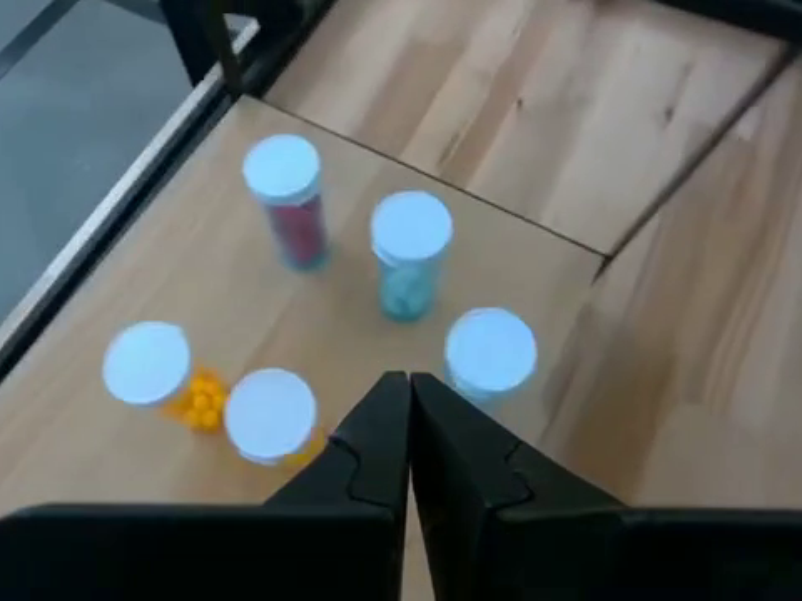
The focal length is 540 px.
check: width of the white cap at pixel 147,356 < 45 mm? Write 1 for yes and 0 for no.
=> 1
